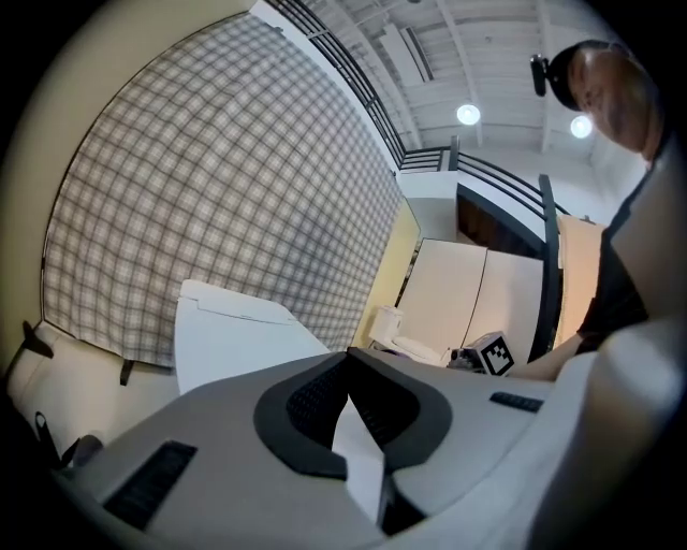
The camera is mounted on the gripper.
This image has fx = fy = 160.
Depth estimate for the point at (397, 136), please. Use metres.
Maybe 2.61 m.
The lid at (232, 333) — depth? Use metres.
That's 0.30 m.
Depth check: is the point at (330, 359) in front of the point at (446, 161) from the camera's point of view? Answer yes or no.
Yes
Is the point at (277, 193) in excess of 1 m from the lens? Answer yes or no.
No
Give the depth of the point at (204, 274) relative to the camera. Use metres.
It's 0.52 m away.
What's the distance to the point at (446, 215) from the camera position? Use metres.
It's roughly 2.46 m from the lens.
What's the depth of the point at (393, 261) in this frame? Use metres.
The depth is 1.69 m.
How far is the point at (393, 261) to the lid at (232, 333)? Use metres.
Estimated: 1.61 m.
